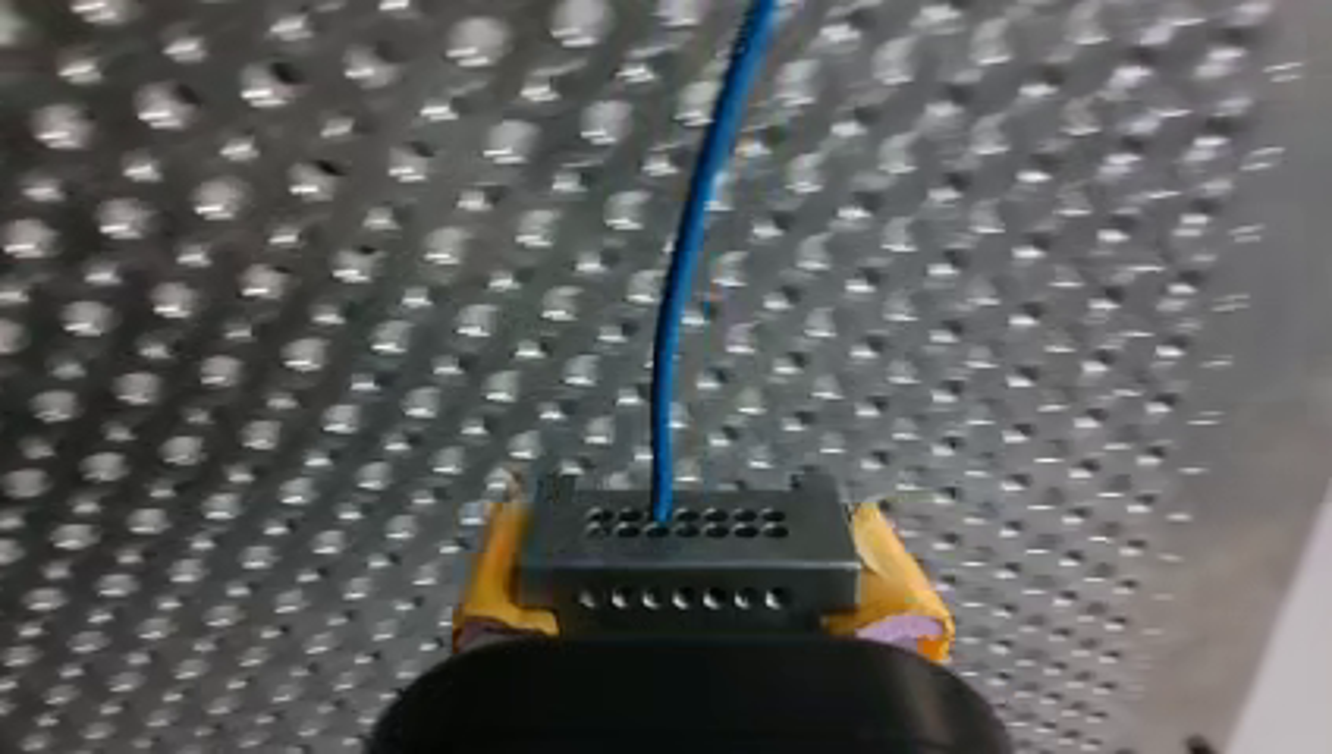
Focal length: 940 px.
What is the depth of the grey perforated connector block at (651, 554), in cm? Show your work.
Actual size ≈ 4.0 cm
Edge pixels: (519, 554), (856, 554)
Apparent size = 856 - 519 = 337 px
Distance = focal length · actual size / apparent size = 940 · 4.0 / 337 = 11.2 cm
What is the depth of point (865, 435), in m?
0.25
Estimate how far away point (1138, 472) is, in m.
0.28
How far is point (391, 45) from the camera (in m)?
0.18
